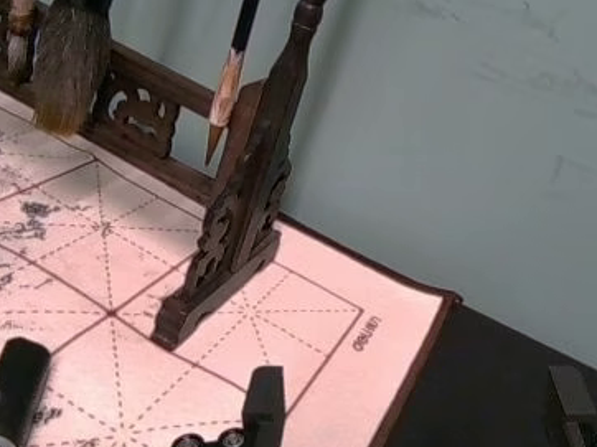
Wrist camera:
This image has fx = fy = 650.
depth of the surface at x=150, y=398 - 29.8 cm.
line length the surface at x=505, y=213 to the surface at x=150, y=398 - 23.3 cm.
line length the surface at x=543, y=266 to the surface at x=404, y=340 - 10.6 cm.
distance between the surface at x=28, y=239 and the surface at x=56, y=386 - 10.0 cm.
